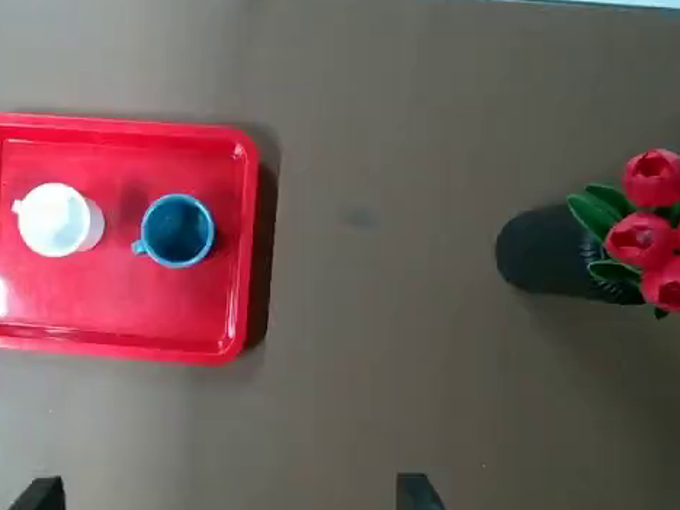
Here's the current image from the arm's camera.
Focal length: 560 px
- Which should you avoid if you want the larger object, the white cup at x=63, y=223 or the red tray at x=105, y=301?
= the white cup
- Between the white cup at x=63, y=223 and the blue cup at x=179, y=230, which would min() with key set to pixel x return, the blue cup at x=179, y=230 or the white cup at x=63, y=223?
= the white cup
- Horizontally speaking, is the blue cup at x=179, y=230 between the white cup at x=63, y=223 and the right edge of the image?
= yes
